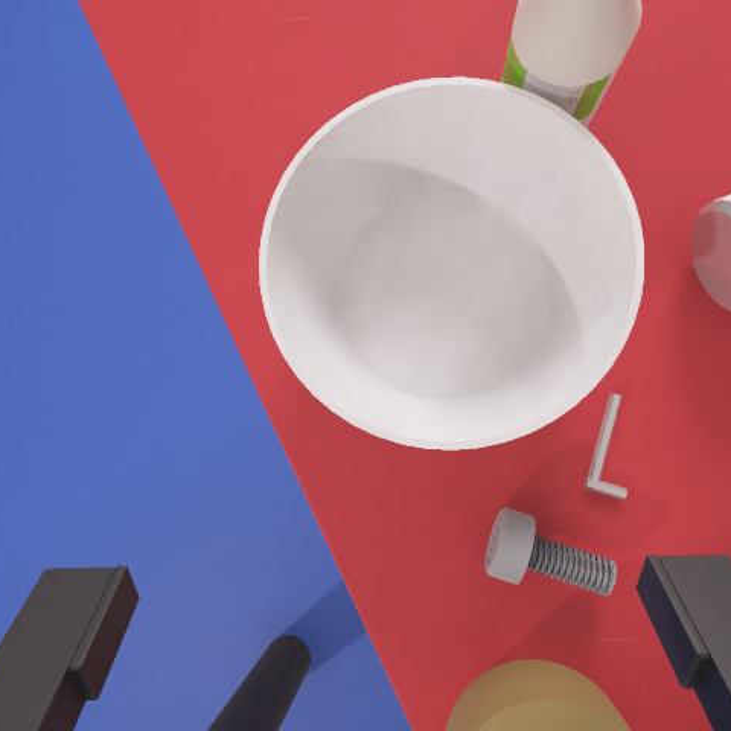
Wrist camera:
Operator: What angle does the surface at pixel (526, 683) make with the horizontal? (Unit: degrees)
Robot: about 90 degrees
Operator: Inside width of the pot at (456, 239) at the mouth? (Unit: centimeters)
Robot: about 17.9 cm
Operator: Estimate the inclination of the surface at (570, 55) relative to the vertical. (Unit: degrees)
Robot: about 30 degrees
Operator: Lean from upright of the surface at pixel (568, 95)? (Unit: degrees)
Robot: about 0 degrees
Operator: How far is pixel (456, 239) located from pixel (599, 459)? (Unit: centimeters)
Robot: about 15.7 cm
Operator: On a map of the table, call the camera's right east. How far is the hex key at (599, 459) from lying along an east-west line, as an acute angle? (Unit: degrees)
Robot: about 73 degrees
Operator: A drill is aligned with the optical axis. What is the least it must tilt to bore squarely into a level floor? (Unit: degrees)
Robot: about 9 degrees
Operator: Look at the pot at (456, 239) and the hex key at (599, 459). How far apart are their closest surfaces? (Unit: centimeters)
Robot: about 4.3 cm
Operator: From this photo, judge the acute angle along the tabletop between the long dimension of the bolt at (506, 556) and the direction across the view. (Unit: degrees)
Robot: about 18 degrees
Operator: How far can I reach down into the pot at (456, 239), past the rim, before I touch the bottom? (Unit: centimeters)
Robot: about 7.4 cm
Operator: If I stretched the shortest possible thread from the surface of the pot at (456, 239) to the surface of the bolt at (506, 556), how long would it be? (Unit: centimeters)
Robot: about 5.1 cm
